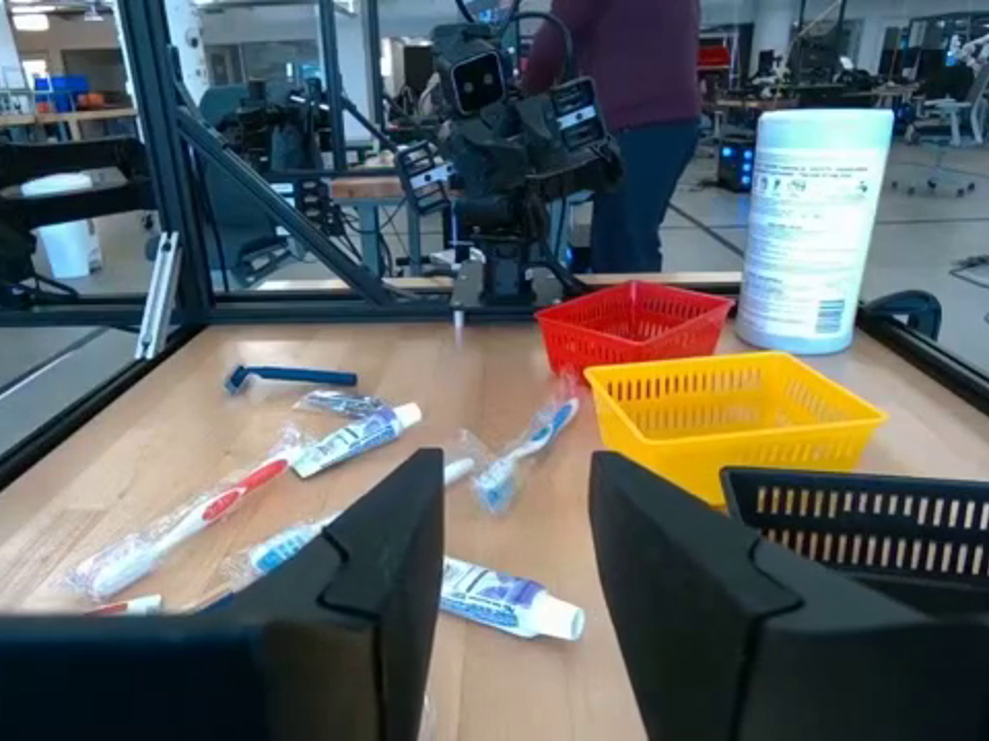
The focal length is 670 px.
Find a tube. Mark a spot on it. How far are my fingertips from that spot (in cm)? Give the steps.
Where the fingertips would meet: at (525, 482), depth ~ 10.9 cm
Tube: at (384, 425), depth ~ 49.2 cm
Forward = object depth - fingertip depth = 49.2 - 10.9 = 38.3 cm
Right of the fingertips ~ -6.6 cm
Down from the fingertips ~ 2.3 cm
Distance = sqrt(forward**2 + right**2 + down**2) = sqrt(38.3**2 + (-6.6)**2 + 2.3**2) = 38.9 cm
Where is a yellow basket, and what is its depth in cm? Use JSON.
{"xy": [699, 414], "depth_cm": 47.0}
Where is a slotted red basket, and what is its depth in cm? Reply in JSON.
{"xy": [635, 322], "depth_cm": 67.0}
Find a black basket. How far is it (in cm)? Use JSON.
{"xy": [969, 546], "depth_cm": 33.2}
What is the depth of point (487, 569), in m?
0.34
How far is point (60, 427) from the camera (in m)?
0.53
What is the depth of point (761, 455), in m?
0.38
